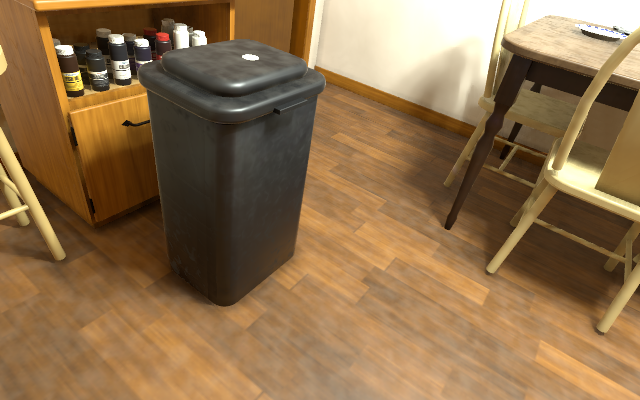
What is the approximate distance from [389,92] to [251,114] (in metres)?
1.96

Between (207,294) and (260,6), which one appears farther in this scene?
(260,6)

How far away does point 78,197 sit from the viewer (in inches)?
48.34

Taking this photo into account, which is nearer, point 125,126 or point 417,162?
point 125,126

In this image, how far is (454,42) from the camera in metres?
2.21

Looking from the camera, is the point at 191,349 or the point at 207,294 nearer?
the point at 191,349

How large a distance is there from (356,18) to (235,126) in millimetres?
2017

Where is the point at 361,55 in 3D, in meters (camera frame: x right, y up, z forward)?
(0.278, 0.969, 2.580)

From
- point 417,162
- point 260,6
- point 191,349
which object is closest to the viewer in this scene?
point 191,349

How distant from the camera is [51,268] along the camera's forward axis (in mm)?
1168

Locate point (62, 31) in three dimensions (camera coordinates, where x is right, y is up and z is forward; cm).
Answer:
(-89.6, 58.7, 133.9)

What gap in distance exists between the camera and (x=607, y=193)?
3.634ft

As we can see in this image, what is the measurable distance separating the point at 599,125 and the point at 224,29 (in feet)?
6.18

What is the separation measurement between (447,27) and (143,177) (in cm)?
183.7

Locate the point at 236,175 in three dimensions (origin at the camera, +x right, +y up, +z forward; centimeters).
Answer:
(-19.1, 5.6, 87.9)

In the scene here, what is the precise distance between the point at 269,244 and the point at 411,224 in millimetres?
692

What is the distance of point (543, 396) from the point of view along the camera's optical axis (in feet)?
3.49

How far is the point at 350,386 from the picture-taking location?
1.01 meters

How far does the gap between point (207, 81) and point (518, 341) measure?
1.17 metres

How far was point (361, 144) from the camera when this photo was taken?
83.09 inches

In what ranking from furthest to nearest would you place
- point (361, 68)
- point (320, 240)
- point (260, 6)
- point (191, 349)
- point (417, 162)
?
point (361, 68) > point (260, 6) > point (417, 162) > point (320, 240) > point (191, 349)

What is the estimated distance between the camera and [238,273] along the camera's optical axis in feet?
3.57

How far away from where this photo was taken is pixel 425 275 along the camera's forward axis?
1.38 meters
